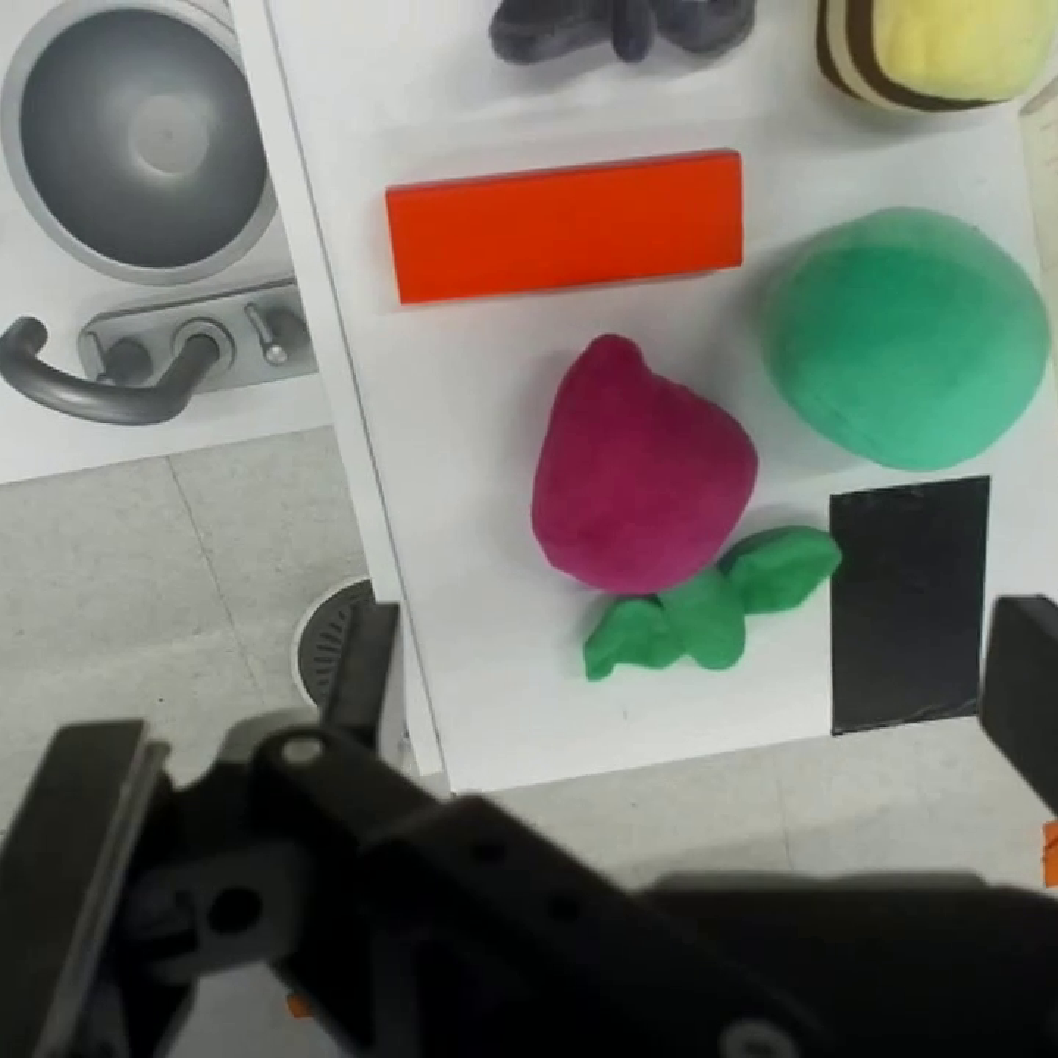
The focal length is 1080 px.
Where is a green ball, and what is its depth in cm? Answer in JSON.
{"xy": [910, 338], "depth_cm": 25.2}
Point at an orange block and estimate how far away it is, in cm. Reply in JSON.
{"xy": [565, 227], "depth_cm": 28.0}
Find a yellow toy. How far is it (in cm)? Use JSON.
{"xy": [961, 46], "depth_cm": 23.7}
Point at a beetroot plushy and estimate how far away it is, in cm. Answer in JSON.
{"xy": [642, 478], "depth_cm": 27.9}
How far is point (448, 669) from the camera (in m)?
0.340
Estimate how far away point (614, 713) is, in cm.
35.3
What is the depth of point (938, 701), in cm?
35.6
